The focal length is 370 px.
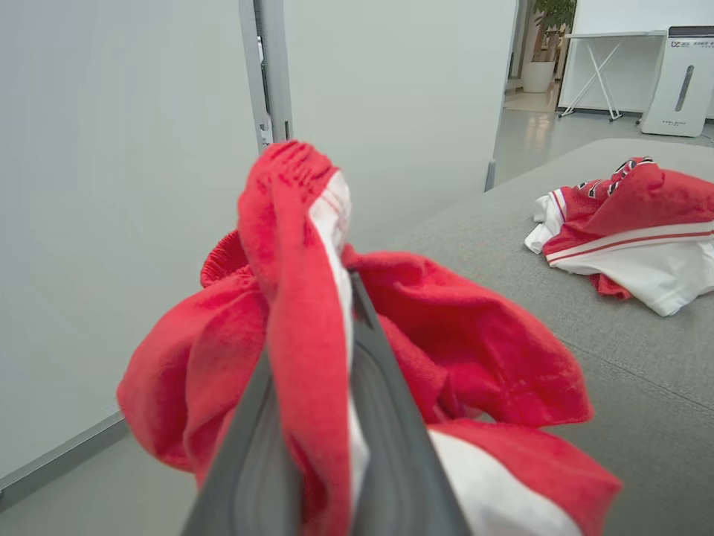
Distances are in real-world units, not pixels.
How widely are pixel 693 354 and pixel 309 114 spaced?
0.616m

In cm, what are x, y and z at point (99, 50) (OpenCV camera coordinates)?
(-30.8, -26.2, 39.1)

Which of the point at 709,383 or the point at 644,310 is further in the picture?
the point at 644,310

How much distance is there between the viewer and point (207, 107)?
0.517 metres

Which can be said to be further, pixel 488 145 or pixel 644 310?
pixel 488 145

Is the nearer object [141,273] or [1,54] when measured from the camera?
[1,54]

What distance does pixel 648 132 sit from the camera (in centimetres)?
270.6

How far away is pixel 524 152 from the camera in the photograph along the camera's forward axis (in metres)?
2.403

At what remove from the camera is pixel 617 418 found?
349 mm

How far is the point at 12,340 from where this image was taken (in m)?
0.415

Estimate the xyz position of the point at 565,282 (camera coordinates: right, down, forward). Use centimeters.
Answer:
(23.0, 1.6, 42.9)

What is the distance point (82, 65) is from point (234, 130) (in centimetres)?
22.2

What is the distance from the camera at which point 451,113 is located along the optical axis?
102.5cm

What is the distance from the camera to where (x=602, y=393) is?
0.357 metres

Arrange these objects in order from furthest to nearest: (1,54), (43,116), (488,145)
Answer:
(488,145) → (43,116) → (1,54)

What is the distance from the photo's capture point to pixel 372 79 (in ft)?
2.468

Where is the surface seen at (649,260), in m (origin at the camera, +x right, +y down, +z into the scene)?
(0.291, -0.008, 0.387)

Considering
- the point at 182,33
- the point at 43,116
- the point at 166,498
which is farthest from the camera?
the point at 166,498

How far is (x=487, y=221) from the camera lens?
1.838 feet

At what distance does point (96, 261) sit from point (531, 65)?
5164 mm

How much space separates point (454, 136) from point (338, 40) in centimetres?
53.2

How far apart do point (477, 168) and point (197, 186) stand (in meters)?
0.991

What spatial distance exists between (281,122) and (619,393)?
23.18 inches
